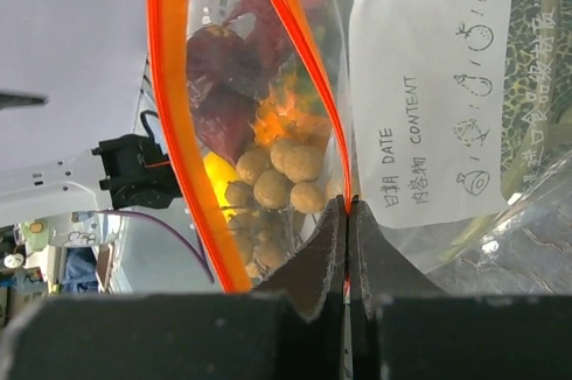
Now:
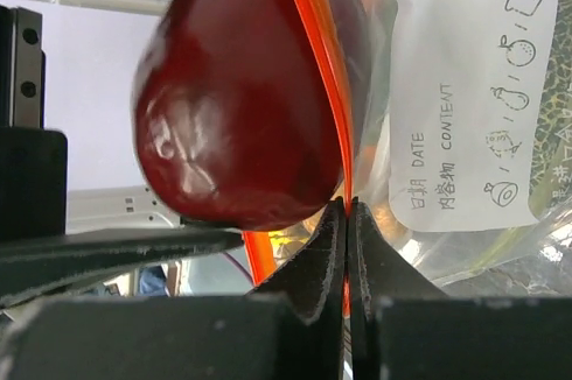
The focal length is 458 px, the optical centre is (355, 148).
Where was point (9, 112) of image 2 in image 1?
out of view
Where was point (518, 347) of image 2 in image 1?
on the gripper
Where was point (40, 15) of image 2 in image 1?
out of view
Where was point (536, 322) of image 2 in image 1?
on the gripper
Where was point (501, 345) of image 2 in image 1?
on the gripper
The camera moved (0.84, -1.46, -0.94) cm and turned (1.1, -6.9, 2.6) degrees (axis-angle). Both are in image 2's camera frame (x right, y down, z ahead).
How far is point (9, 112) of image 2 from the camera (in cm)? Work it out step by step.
Same point in image 1: out of view, so can't triangulate
Depth ~ 16.1 cm
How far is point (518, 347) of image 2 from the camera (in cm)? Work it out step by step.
Same point in image 1: it moves with the camera, so can't triangulate
Depth ~ 3.1 cm
